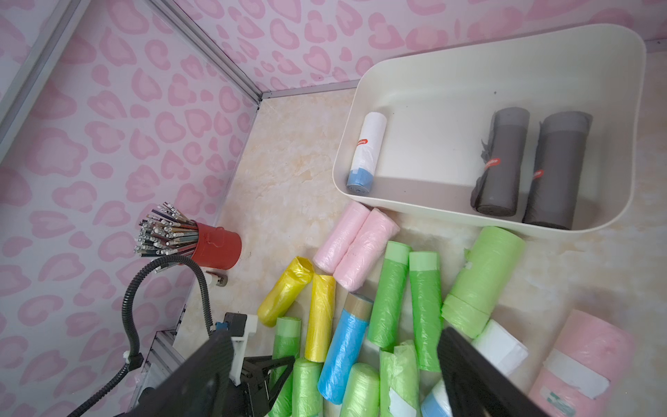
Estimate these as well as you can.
need distance the yellow roll at (295, 278) to the grey roll at (566, 126)
Roughly is fine.
The distance of the yellow roll at (295, 278) from the grey roll at (566, 126) is about 18in.
How long is the pink roll at (378, 230) in actual size? Roughly is fine.
Tip to tip, the pink roll at (378, 230) measures about 5in.
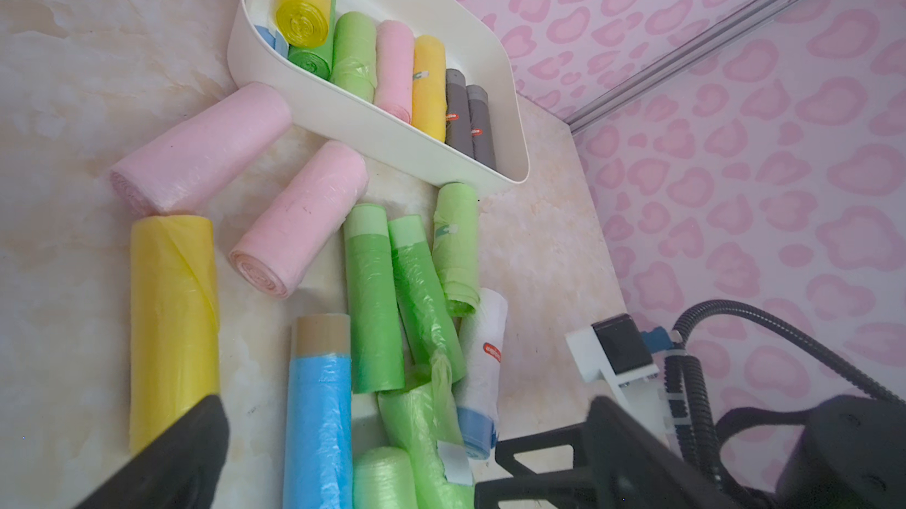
need distance the pink roll at (173, 172) to the grey roll at (458, 120)
Roughly is fine.
The distance of the pink roll at (173, 172) from the grey roll at (458, 120) is about 13in.
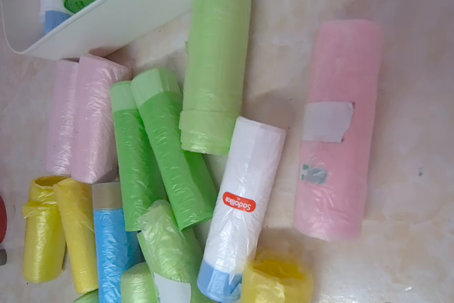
need distance the red label at (232, 201) to the yellow roll at (278, 283)
Roughly is fine.
The distance of the red label at (232, 201) from the yellow roll at (278, 283) is about 3in.
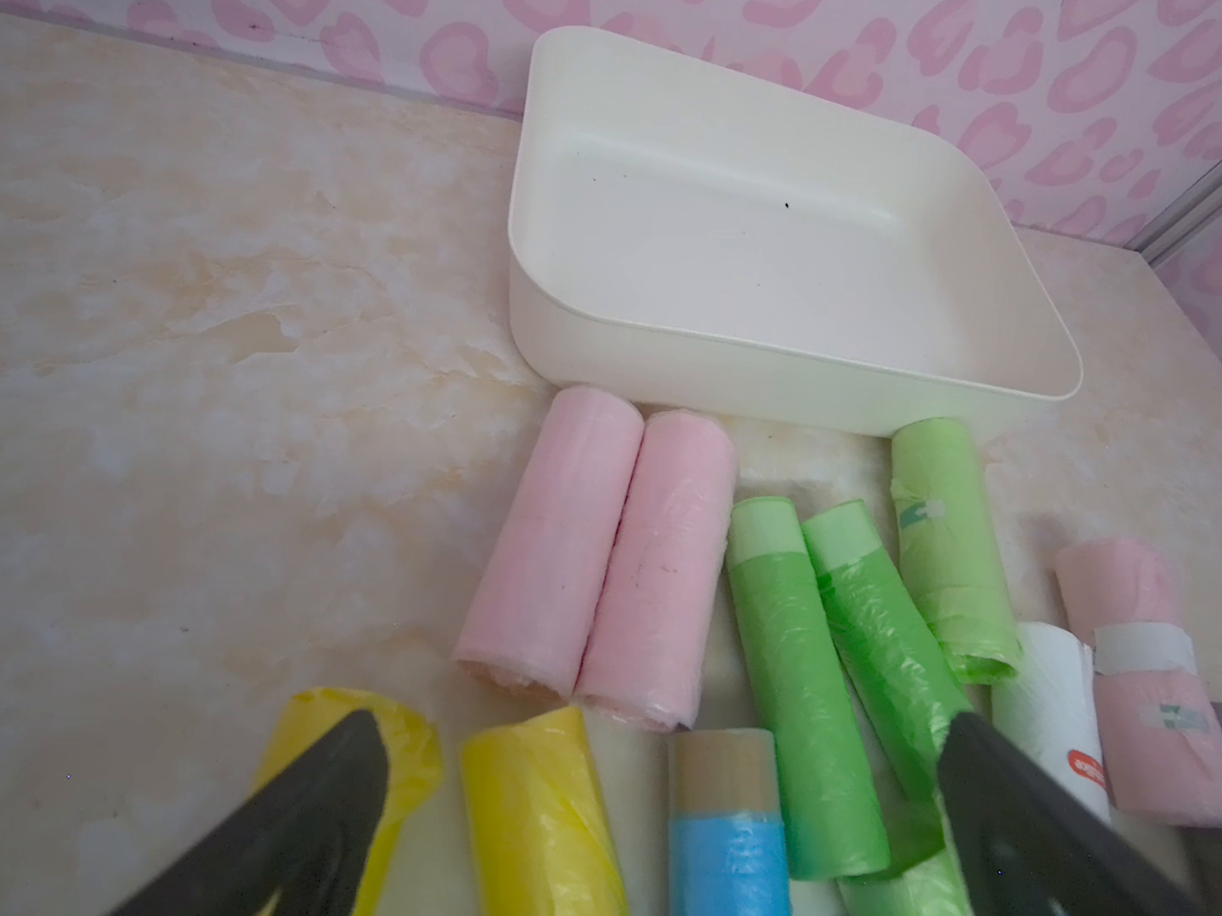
need distance the shallow cream-white plastic storage box at (772, 255) to the green roll at (828, 796)
Roughly is fine.
The distance of the shallow cream-white plastic storage box at (772, 255) from the green roll at (828, 796) is about 13in.
